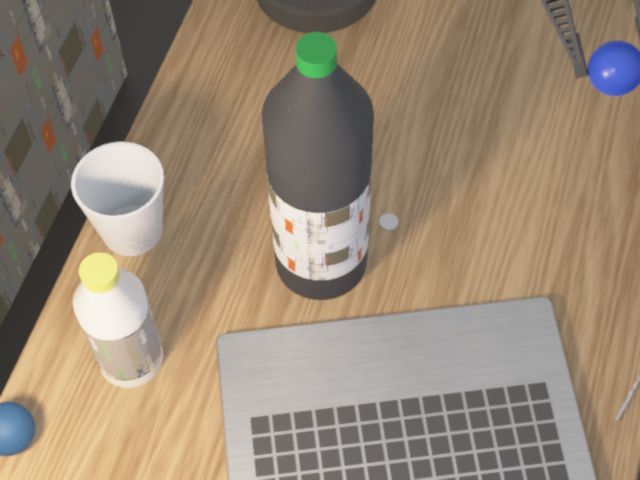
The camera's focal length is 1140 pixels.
Which is nearest the camera out of the bottle at pixel x=117, y=322 and the cup at pixel x=122, y=192? The bottle.
Which is nearest the camera out of the point at x=374, y=169 and the ball at pixel x=615, y=68? The ball at pixel x=615, y=68.
Which is nearest the camera out of the point at x=565, y=396 and the point at x=342, y=54? The point at x=565, y=396.
Which is nearest the camera out of the point at x=271, y=155 and the coin at pixel x=388, y=221? The point at x=271, y=155.
Which is nearest the camera out of the point at x=298, y=114 and the point at x=224, y=357? The point at x=298, y=114.
Estimate, in the real 3D scene, the distance from the ball at pixel x=615, y=68 to the bottle at pixel x=117, y=322. Approximately 17.3 inches.
